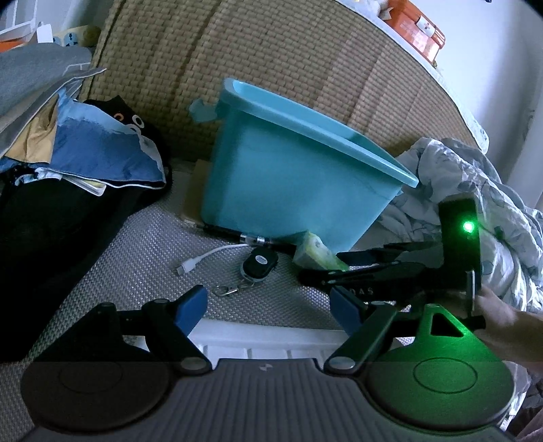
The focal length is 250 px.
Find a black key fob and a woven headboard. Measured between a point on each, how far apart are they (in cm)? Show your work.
Black key fob: pixel (263, 260), depth: about 26.6 cm
Woven headboard: pixel (166, 54), depth: about 33.5 cm
Offset across the image: about 37.0 cm
Depth offset = 33.5 - 26.6 = 6.9 cm
Total distance = sqrt(offset across the image^2 + depth offset^2) = sqrt(37.0^2 + 6.9^2) = 37.6 cm
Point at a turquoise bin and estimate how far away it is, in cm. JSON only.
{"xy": [289, 171], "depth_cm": 24.9}
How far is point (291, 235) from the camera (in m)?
0.310
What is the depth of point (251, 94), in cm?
33.3
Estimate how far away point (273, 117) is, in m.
0.201
